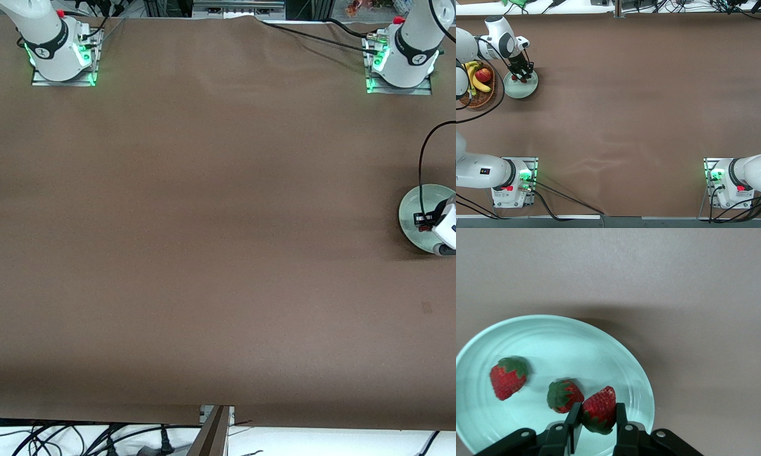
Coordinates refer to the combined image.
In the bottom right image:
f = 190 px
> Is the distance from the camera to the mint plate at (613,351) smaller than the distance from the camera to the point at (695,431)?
Yes
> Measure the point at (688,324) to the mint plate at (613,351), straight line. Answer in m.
0.078 m
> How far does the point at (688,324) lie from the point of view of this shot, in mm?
178 mm
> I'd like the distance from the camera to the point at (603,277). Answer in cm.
16.6 cm
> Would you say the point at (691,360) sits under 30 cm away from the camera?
Yes
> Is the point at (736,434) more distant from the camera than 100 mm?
Yes
